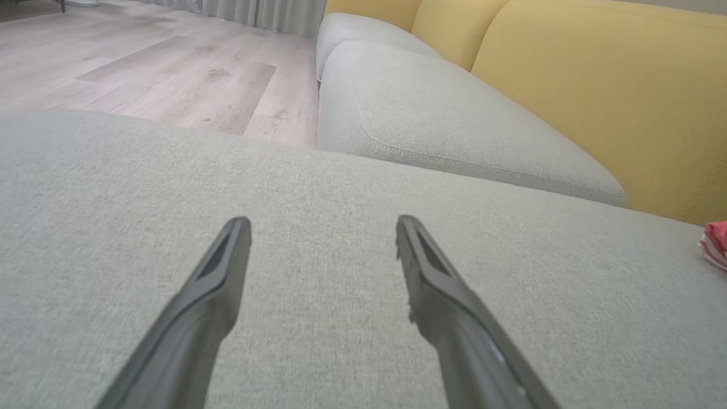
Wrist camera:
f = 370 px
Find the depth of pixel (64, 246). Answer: 20 cm
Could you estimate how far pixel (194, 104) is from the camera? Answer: 140 cm
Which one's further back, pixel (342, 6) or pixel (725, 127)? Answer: pixel (342, 6)
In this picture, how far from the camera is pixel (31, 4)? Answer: 215 cm
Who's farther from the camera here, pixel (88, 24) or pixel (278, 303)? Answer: pixel (88, 24)
